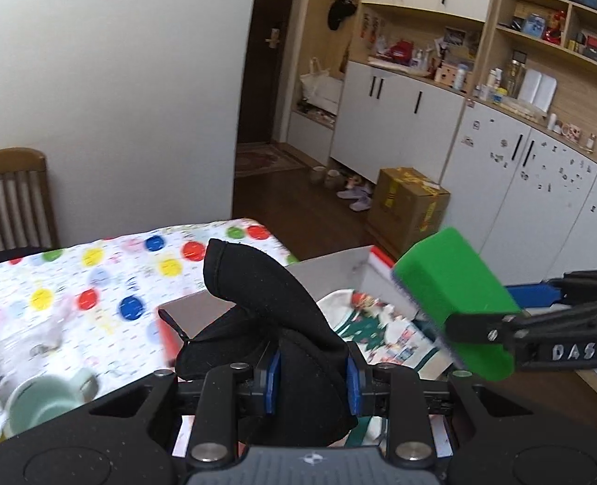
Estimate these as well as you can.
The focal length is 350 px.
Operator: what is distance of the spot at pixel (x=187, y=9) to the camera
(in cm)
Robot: 93.7 centimetres
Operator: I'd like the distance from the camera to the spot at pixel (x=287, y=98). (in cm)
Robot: 297.6 centimetres
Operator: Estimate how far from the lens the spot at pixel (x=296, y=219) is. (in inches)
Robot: 86.6 inches
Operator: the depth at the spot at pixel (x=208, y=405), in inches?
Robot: 3.0 inches
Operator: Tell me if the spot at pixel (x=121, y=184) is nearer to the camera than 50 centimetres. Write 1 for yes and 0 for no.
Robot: 0
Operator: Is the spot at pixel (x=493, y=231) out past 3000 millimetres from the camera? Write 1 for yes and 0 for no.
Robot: 0
